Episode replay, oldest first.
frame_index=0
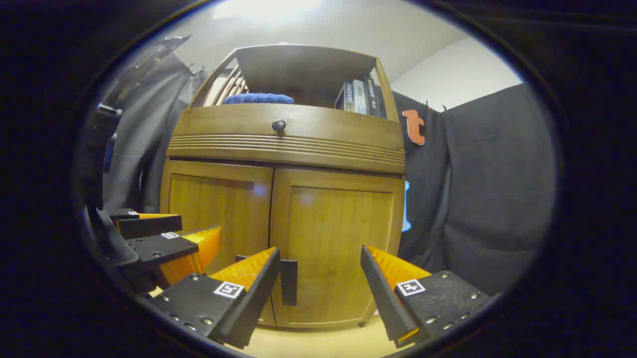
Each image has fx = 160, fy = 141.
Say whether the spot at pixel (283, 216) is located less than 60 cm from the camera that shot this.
yes
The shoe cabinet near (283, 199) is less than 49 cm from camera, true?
yes
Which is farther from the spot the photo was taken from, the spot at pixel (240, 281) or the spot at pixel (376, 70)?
The spot at pixel (376, 70) lies farther out.
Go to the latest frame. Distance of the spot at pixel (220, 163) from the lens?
The spot at pixel (220, 163) sits about 25 cm away.
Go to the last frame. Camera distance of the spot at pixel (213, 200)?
I'd say 25 cm.
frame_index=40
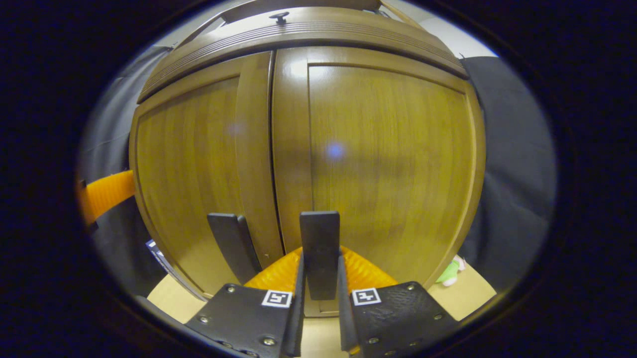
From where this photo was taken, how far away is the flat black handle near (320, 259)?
12 cm or so.
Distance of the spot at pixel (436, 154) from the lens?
Close to 15 cm.
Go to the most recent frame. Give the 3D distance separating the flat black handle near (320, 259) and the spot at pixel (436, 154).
18 cm
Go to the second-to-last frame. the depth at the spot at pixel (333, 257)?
Roughly 28 cm.
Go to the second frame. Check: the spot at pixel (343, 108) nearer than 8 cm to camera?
no
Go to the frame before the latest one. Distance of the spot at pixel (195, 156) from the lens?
Its depth is about 25 cm.
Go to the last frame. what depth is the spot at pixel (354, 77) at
Maybe 12 cm.
